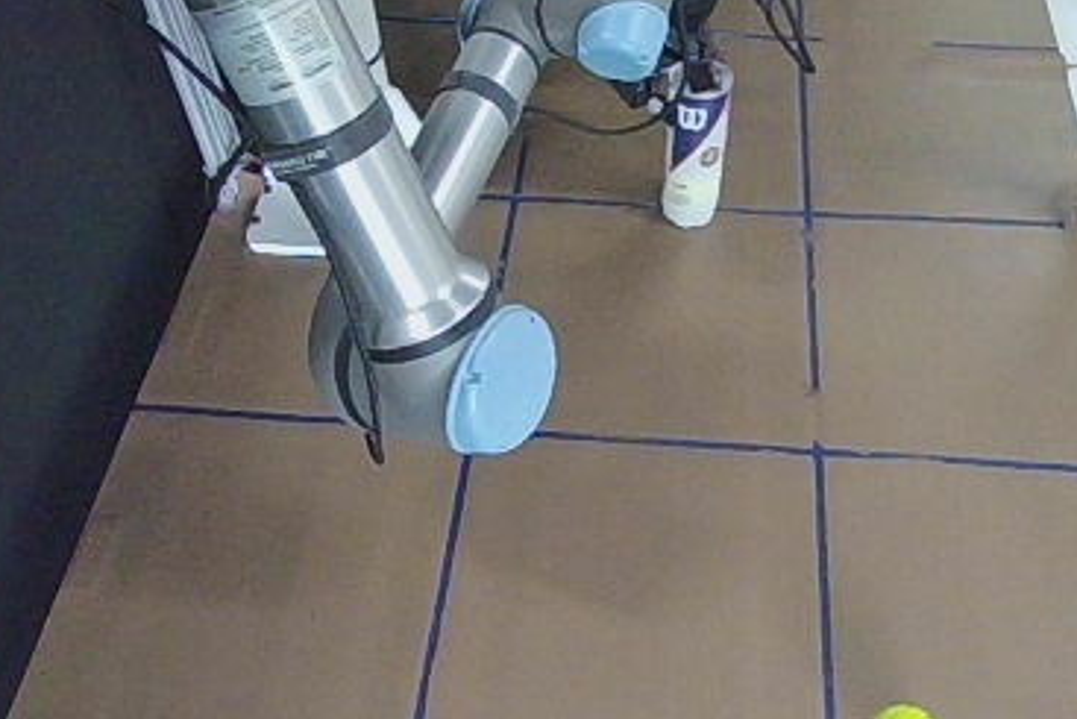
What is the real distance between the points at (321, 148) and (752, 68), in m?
1.10
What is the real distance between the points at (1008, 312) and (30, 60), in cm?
115.1
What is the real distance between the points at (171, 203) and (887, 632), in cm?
114.3
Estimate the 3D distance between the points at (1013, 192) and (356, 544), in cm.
100.4
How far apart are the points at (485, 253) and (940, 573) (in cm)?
70.2
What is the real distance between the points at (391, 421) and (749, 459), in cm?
49.5
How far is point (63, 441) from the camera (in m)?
1.30
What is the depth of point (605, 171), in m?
1.51
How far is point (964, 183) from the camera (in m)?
1.50
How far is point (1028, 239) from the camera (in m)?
1.44
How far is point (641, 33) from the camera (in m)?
0.96
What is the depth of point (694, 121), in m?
1.31
